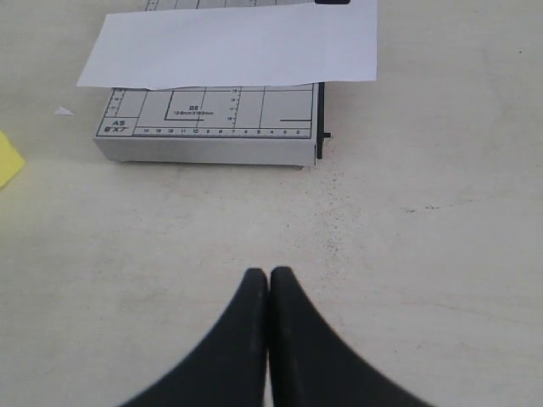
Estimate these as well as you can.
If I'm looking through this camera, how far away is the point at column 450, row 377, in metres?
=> The estimated depth of the point at column 450, row 377 from the camera is 0.253 metres.
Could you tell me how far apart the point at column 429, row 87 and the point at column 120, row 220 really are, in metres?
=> As the crow flies, the point at column 429, row 87 to the point at column 120, row 220 is 0.289 metres.
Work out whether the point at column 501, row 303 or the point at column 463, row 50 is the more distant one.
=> Of the two, the point at column 501, row 303 and the point at column 463, row 50, the farther is the point at column 463, row 50.
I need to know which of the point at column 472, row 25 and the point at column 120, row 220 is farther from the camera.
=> Between the point at column 120, row 220 and the point at column 472, row 25, the one that lies farther from the camera is the point at column 472, row 25.
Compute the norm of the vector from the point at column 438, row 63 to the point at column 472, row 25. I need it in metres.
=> Going straight from the point at column 438, row 63 to the point at column 472, row 25 covers 0.064 metres.
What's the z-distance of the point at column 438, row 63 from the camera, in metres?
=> The camera sees the point at column 438, row 63 at a depth of 0.391 metres.
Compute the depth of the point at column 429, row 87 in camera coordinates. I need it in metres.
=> The point at column 429, row 87 sits 0.376 metres from the camera.
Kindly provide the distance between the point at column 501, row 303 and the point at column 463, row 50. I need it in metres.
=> Going straight from the point at column 501, row 303 to the point at column 463, row 50 covers 0.240 metres.
